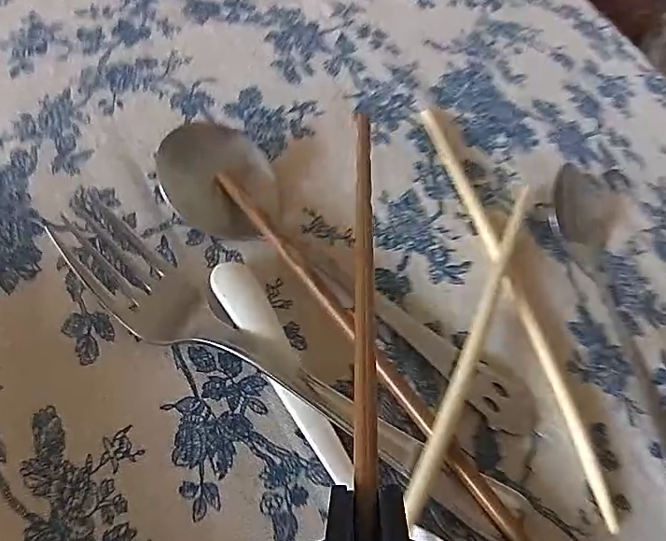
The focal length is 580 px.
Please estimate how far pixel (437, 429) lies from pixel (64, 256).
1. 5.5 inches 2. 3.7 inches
1
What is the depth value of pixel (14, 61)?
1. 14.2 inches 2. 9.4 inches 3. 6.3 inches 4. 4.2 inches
2
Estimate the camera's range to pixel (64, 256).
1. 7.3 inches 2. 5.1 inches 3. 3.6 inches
1
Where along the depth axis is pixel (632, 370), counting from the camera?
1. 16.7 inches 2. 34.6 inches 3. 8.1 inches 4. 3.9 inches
3
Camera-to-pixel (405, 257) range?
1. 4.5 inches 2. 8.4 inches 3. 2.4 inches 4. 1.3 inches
2
